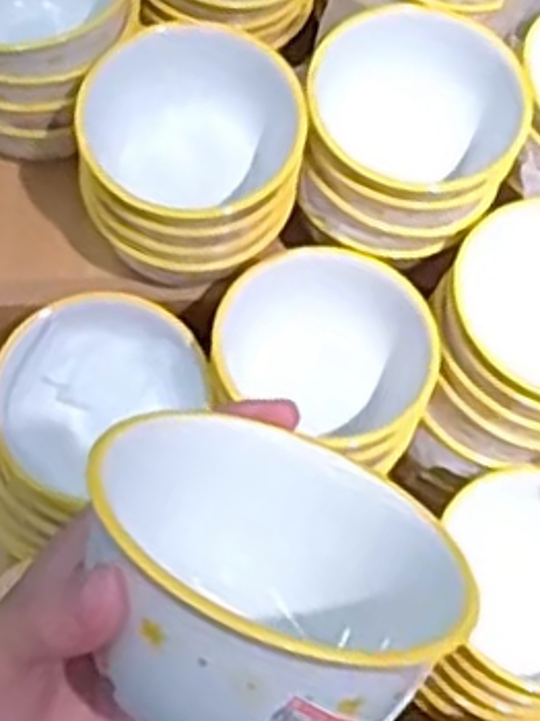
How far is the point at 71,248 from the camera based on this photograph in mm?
721

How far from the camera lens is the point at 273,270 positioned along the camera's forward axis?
2.148ft

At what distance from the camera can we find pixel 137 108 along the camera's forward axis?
25.28 inches

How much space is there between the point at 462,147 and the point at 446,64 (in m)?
0.052

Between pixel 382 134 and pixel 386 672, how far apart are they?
395mm

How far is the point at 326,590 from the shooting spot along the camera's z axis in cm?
40.3

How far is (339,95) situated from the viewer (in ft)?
2.113

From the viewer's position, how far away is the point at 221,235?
63.6cm

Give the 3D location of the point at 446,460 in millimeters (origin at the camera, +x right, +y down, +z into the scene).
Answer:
(97, 53, 693)

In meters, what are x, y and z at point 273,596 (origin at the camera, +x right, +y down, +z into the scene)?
(0.001, 0.073, 0.399)

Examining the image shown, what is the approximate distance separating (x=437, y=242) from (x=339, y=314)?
68 millimetres

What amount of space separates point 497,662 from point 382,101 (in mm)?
312

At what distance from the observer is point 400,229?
2.199 ft

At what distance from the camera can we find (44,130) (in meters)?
0.664

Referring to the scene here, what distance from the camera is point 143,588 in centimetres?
32.4

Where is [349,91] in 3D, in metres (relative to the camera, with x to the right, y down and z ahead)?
(0.043, -0.145, 0.644)
